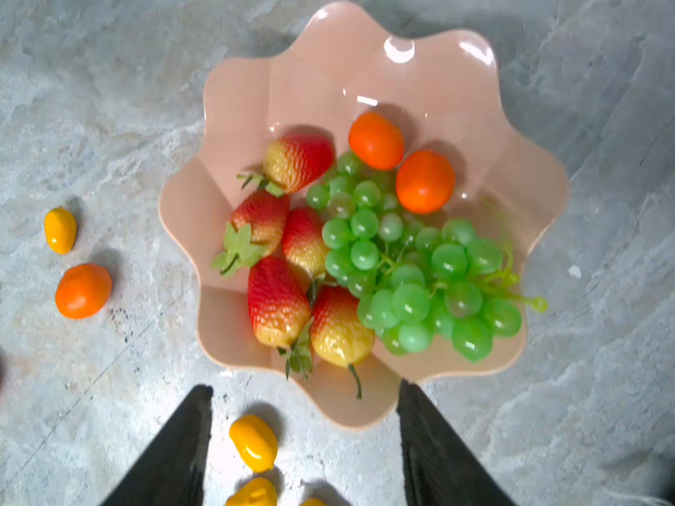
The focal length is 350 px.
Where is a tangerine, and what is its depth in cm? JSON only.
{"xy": [425, 177], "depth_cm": 23.7}
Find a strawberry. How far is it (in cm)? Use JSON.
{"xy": [255, 224], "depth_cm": 25.1}
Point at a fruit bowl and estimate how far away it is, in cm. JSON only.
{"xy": [349, 68], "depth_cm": 27.3}
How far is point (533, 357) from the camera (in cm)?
25.3
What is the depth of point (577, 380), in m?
0.246
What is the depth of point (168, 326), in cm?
30.0
